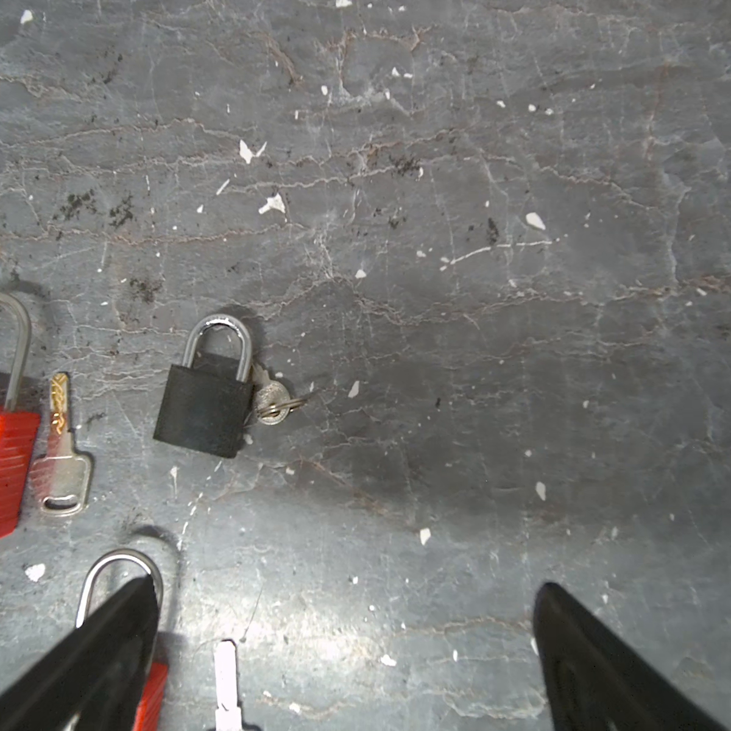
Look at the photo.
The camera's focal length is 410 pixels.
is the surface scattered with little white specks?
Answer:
yes, there are white specks all over it.
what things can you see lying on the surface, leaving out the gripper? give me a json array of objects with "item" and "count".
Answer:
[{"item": "black padlock", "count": 1}, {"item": "red padlock", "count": 2}, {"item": "single loose key", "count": 2}, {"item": "small bunch of keys", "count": 1}]
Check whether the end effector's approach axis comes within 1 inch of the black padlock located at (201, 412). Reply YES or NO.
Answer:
NO
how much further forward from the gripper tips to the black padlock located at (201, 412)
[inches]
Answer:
Along where the gripper points, the separation between its tips and the black padlock located at (201, 412) is 2.8 inches.
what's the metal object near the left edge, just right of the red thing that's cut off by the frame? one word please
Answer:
key
